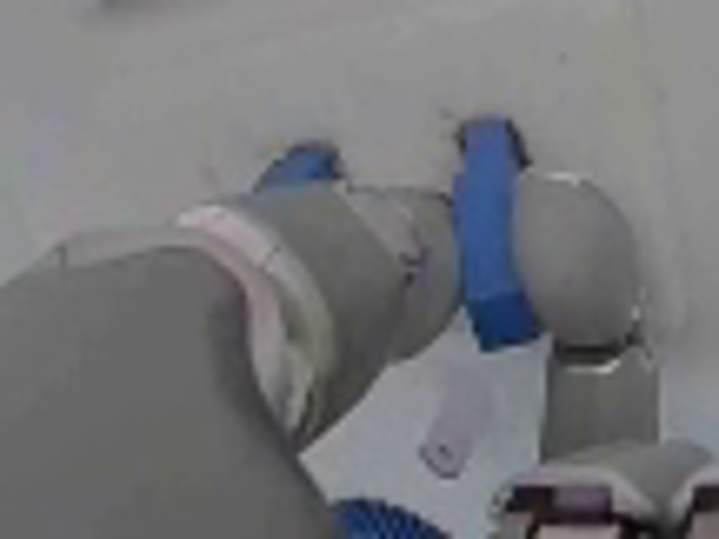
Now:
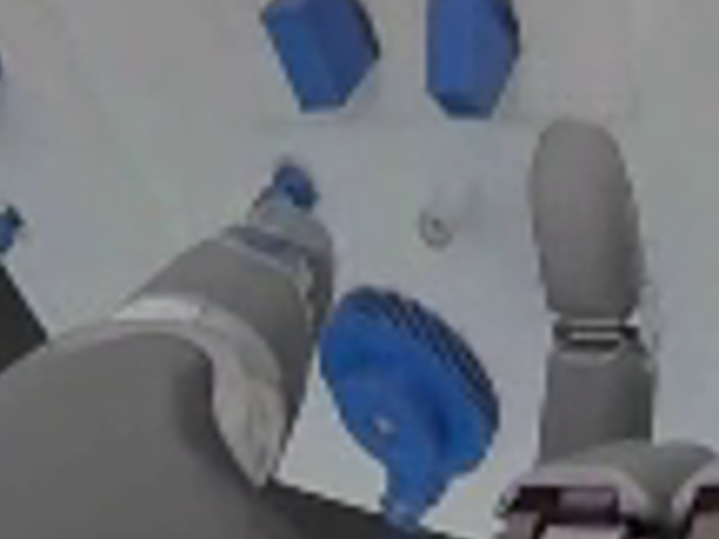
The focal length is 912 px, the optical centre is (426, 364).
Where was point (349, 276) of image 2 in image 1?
[342, 485]
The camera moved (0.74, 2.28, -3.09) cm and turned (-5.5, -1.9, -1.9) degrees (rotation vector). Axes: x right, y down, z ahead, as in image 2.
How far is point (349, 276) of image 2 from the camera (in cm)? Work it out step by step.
Match in image 1: (342, 485)
Lens distortion: too large to triangulate
Estimated depth ≈ 26.9 cm
